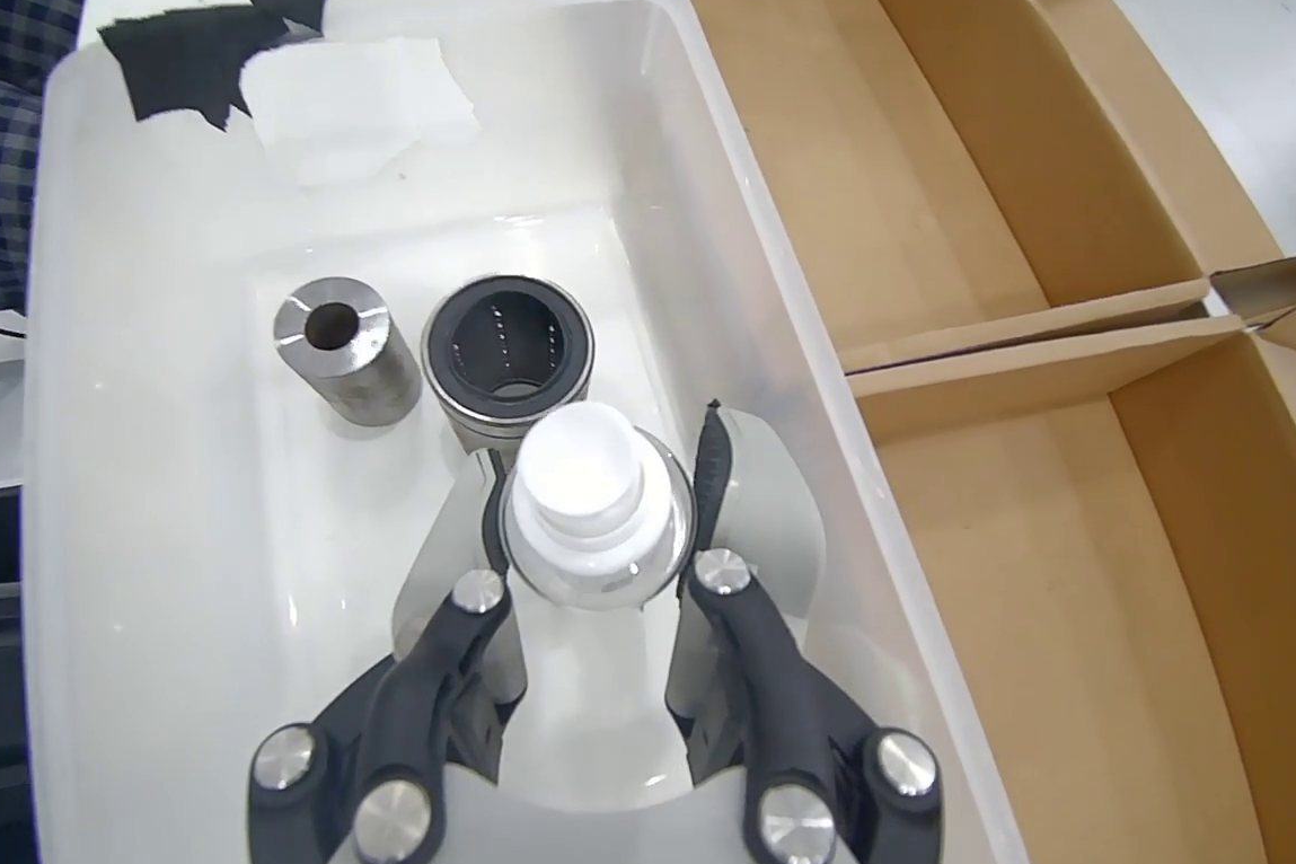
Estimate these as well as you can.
* **grip width for the steel sleeve:** 3.6 cm
* **the steel sleeve span:** 5.7 cm
* **the steel sleeve or the bin in front:** The bin
